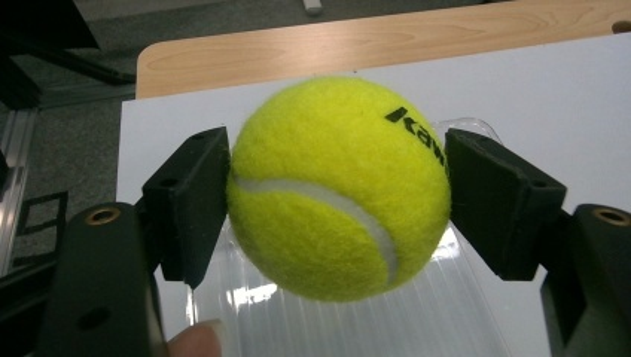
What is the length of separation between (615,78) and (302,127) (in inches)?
14.96

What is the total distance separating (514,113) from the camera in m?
0.28

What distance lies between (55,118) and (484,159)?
4.318 ft

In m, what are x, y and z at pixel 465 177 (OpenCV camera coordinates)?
(0.042, 0.000, 0.091)

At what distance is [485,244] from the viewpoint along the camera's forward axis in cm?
8.4

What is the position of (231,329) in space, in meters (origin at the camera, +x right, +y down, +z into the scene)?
(-0.048, 0.085, 0.182)

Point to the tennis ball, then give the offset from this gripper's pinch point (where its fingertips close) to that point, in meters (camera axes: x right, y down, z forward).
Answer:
(338,191), offset (0.000, 0.007, -0.044)

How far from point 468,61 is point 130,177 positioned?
1.011ft

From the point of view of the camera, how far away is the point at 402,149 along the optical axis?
66mm

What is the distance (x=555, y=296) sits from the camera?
0.07 m

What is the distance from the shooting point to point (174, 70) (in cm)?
31.2

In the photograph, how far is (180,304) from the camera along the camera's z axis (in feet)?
0.60

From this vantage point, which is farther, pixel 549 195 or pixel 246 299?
pixel 246 299

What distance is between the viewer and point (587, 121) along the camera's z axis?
0.903 ft

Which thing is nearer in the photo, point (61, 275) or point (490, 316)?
point (61, 275)

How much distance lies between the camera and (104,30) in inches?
49.25

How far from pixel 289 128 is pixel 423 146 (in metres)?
0.03

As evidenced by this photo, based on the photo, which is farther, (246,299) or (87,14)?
(87,14)
